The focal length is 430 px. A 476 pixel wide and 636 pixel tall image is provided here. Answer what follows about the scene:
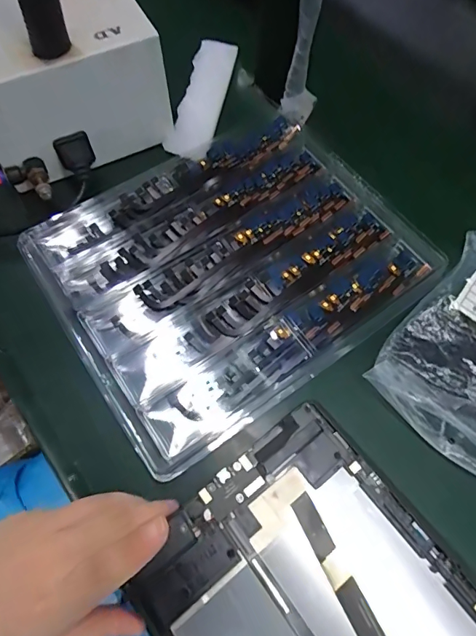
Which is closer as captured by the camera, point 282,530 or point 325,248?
point 282,530

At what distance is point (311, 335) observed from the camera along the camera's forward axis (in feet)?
1.043

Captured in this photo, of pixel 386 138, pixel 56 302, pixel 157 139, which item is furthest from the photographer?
pixel 386 138

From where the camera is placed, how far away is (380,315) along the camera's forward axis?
32.8 centimetres

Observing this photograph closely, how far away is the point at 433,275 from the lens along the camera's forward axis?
34.1 centimetres

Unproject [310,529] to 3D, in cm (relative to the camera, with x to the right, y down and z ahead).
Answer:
(4.3, 12.4, 25.5)

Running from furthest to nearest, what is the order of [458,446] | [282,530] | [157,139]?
[157,139]
[458,446]
[282,530]

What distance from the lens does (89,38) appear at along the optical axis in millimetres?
322

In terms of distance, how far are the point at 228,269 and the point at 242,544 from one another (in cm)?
18.6

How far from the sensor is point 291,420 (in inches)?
10.87

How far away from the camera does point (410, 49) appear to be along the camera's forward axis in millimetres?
927

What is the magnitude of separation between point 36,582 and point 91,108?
33.5 cm

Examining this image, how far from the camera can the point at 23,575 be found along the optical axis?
205mm

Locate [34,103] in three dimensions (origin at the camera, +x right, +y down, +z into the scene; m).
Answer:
(-0.157, -0.166, 0.323)

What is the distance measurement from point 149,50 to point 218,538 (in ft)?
1.161

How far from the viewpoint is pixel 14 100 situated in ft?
1.036

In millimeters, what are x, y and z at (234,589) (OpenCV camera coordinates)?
(-2, 151, 243)

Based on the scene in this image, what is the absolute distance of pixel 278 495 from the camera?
0.261 meters

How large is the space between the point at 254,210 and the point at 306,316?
0.331ft

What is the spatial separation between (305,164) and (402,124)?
0.868 metres

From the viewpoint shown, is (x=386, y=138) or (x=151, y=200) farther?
(x=386, y=138)

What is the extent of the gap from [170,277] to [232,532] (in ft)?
0.594

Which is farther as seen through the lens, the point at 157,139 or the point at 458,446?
the point at 157,139
